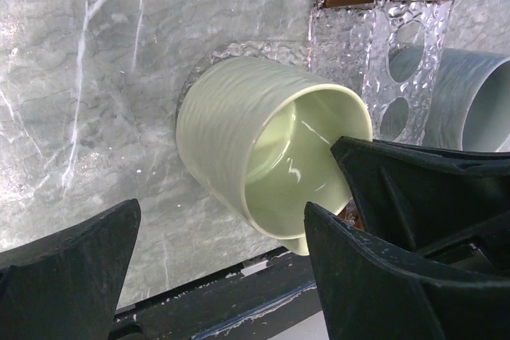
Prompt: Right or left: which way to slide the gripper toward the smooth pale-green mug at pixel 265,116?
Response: right

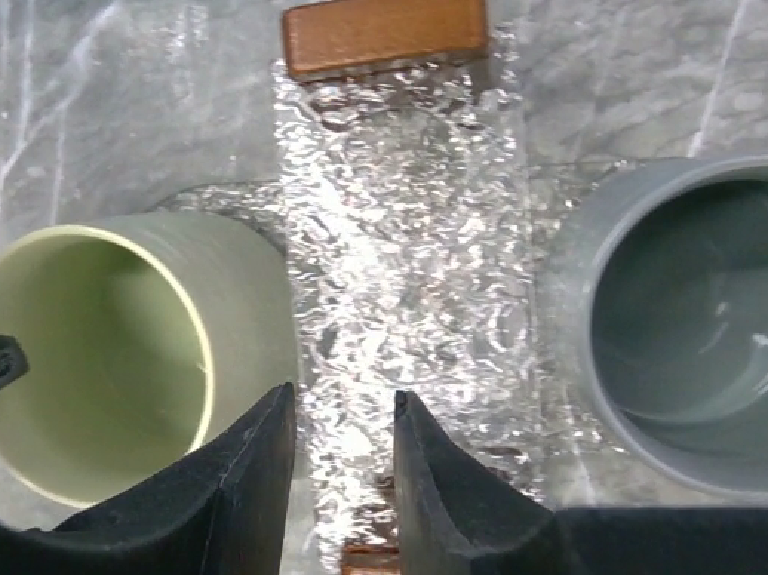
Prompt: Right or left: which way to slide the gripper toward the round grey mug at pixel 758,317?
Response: right

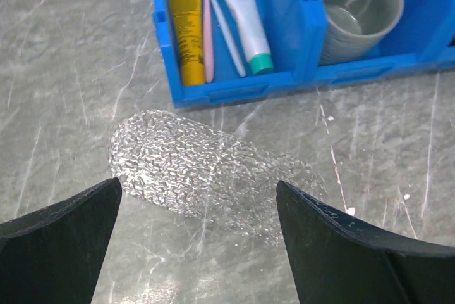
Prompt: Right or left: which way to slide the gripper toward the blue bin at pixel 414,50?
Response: right

